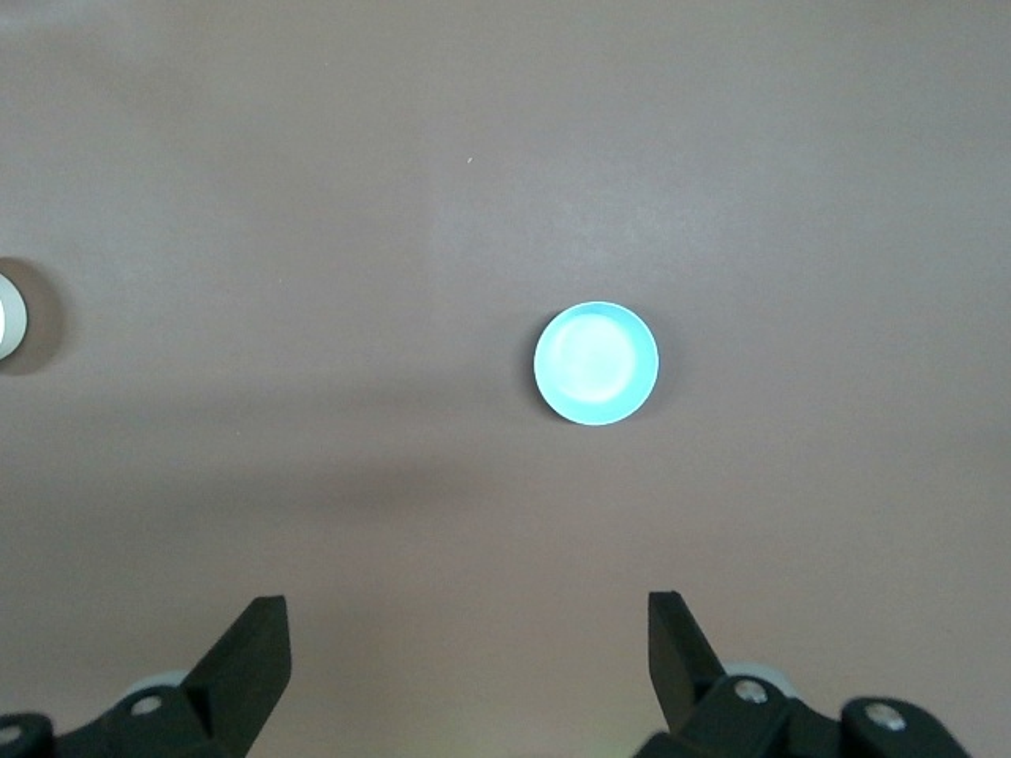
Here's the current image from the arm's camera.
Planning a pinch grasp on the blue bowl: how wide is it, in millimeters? approx. 126mm
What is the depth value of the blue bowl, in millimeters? approx. 628mm
